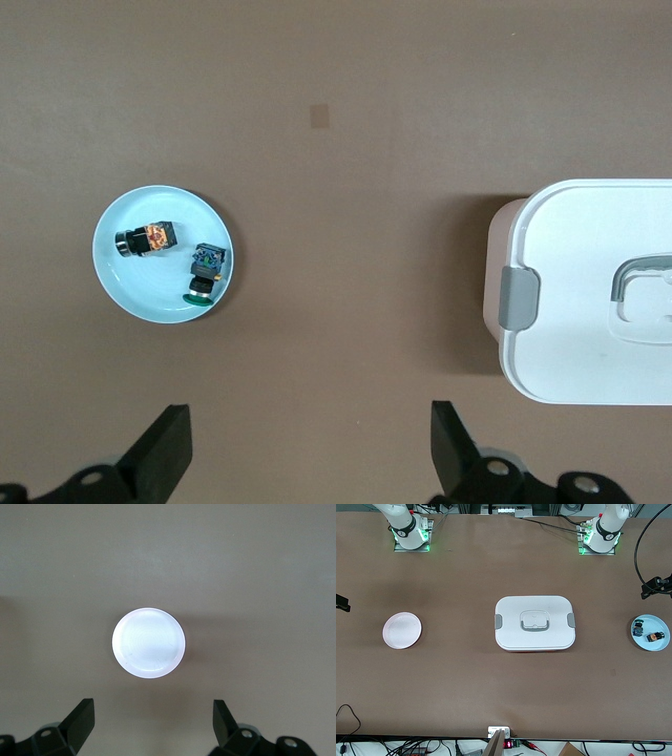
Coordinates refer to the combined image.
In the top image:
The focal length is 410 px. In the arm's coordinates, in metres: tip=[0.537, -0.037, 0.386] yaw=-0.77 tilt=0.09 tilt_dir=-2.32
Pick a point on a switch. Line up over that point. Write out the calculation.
Switch: pixel (205, 271)
Where the gripper would land: (330, 250)
Gap right in the image ≈ -0.162 m
Gap up in the image ≈ -0.019 m
Image right, in the arm's axes = (cos(yaw), sin(yaw)) = (cos(-0.77), sin(-0.77)) = (0.718, -0.696)
Image up, in the arm's axes = (-sin(yaw), cos(yaw)) = (0.696, 0.718)
Move = gap right * image right + gap up * image up = -0.162 * (0.718, -0.696) + (-0.019) * (0.696, 0.718) = (-0.130, 0.099) m
Target = tip + move = (0.537, -0.037) + (-0.130, 0.099) = (0.407, 0.062) m
Distance to move = sqrt((-0.130)^2 + 0.099^2) = 0.163 m
Lined up already (within 0.02 m)? 0.163 >= 0.02, so no
